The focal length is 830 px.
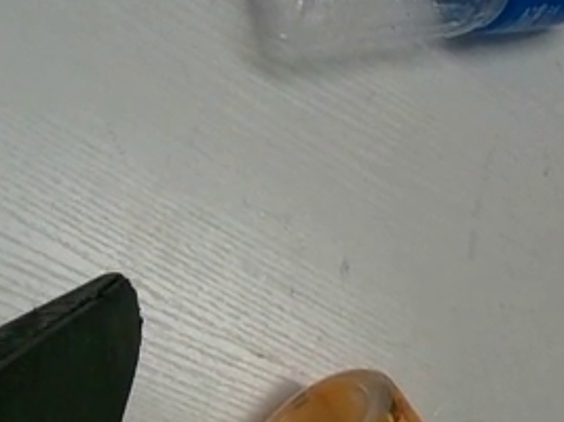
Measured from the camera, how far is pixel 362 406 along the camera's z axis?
28.0 centimetres

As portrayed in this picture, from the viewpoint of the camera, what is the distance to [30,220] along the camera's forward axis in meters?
0.315

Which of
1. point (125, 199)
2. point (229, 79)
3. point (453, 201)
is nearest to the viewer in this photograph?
point (125, 199)

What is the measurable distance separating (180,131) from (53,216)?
59 mm

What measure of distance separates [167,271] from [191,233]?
0.018 metres

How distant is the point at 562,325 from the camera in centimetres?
38.1

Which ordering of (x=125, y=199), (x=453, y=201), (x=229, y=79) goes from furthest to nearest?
(x=453, y=201), (x=229, y=79), (x=125, y=199)

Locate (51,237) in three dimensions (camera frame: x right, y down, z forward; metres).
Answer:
(-0.083, 0.010, 0.317)

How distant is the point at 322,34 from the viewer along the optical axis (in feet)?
1.217

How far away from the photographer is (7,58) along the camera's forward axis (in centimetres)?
32.6

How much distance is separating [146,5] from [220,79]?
42 millimetres

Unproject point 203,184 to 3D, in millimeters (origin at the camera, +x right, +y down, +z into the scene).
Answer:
(-30, -11, 339)

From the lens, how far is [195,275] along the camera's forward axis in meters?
0.331

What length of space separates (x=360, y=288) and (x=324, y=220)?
1.28 inches

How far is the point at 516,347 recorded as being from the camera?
1.216 feet

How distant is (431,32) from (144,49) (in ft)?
0.443

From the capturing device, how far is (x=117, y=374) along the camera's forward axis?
0.145 meters

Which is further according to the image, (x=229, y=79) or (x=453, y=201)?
(x=453, y=201)

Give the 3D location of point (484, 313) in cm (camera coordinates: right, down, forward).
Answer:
(9.2, 4.7, 36.9)

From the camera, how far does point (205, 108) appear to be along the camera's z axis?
13.65 inches

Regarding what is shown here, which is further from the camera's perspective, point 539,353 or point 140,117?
point 539,353

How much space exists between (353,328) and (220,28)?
5.44 inches
